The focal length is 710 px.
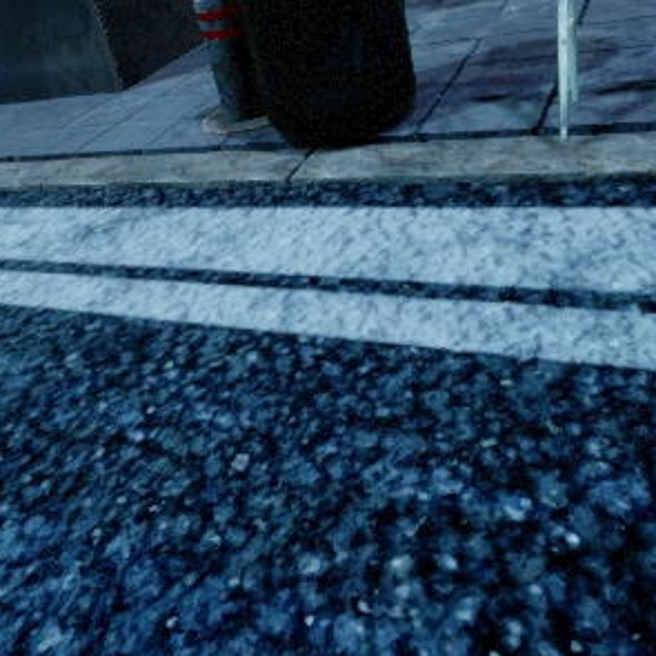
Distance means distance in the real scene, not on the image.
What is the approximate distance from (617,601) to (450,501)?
0.27 m

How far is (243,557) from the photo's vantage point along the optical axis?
1266 millimetres

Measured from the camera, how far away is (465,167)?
2284 mm

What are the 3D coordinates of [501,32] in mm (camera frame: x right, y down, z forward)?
(826, -1437, 3382)

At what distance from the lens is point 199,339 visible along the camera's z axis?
1813 millimetres

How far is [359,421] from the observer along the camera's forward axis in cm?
148

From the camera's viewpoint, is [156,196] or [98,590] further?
[156,196]

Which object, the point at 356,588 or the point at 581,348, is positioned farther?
the point at 581,348

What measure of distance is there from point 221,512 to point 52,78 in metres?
3.74

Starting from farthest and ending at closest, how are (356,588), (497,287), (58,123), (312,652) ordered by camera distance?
1. (58,123)
2. (497,287)
3. (356,588)
4. (312,652)

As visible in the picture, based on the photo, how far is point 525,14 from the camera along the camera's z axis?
3.56m

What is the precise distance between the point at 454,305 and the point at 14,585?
109 cm

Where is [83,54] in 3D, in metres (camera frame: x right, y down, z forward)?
(-1.48, -1.66, 3.96)

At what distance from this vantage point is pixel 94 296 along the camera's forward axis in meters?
2.09

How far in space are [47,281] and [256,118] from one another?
1223 millimetres

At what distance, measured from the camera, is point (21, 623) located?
123 cm

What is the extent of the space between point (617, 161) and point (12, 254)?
202 centimetres

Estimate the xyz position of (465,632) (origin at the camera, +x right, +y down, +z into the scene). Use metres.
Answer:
(0.18, 0.41, 1.11)

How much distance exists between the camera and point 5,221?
2792 millimetres

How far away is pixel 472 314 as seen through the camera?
170 centimetres

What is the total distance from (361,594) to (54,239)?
1850mm

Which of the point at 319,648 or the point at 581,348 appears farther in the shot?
the point at 581,348

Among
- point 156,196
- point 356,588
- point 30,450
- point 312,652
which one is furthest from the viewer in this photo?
point 156,196
